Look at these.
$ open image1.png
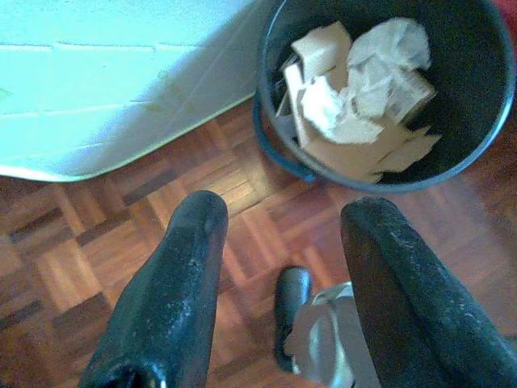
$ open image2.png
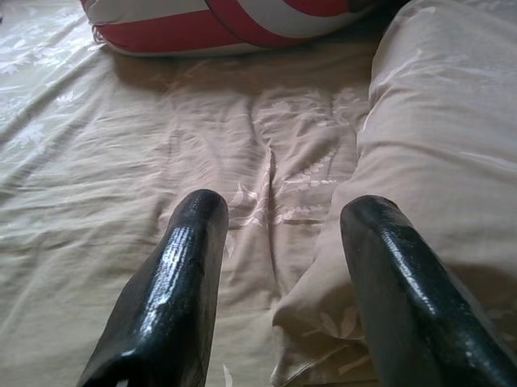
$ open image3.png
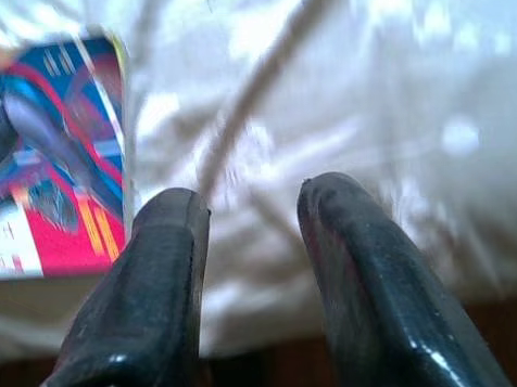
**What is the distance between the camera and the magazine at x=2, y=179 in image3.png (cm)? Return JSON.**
{"result_cm": 27.0}

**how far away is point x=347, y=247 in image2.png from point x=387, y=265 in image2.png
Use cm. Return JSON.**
{"result_cm": 3.3}

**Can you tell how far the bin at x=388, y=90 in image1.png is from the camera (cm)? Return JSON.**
{"result_cm": 49.1}

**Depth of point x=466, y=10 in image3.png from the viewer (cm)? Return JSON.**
{"result_cm": 25.6}

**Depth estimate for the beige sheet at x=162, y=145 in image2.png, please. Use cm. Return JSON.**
{"result_cm": 49.5}

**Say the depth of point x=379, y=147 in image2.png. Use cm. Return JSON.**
{"result_cm": 32.8}

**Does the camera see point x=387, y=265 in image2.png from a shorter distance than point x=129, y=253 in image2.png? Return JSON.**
{"result": true}

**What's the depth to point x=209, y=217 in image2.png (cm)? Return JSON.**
{"result_cm": 8.3}

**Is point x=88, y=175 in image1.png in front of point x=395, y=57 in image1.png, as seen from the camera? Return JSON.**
{"result": false}

